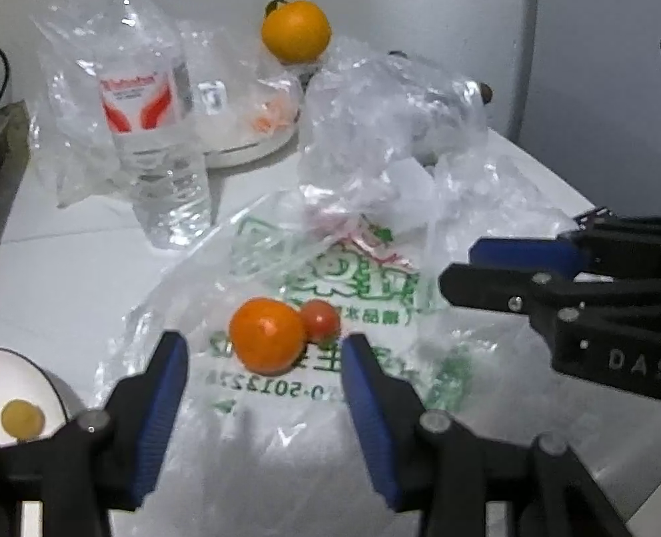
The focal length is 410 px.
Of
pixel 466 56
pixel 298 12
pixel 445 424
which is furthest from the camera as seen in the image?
pixel 466 56

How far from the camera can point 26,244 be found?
0.32m

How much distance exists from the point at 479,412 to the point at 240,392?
14.3 cm

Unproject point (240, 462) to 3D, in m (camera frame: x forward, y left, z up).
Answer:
(0.198, 0.044, -0.104)

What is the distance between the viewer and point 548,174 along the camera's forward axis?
42.0 centimetres

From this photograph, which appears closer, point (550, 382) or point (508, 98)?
point (550, 382)

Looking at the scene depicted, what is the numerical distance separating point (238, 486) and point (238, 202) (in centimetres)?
25.9

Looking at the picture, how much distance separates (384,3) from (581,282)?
65.6 cm

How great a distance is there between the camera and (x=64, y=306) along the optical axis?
0.886 feet

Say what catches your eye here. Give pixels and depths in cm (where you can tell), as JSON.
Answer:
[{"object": "white plate", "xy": [42, 385], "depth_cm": 18.7}, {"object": "water bottle", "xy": [150, 111]}, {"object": "counter", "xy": [63, 271], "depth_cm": 29.9}, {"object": "clear plastic bag", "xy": [330, 445]}, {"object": "small tomato", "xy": [320, 320], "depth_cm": 24.5}]

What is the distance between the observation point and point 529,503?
6.3 cm

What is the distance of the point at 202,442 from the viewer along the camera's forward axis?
0.20 metres

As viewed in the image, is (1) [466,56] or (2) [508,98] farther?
(2) [508,98]

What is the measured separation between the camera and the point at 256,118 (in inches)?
15.13

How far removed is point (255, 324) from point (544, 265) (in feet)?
0.50

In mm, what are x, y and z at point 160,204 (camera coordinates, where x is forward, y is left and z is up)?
(293, 130, 49)

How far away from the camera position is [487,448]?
0.251ft

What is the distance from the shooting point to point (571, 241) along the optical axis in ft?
0.53
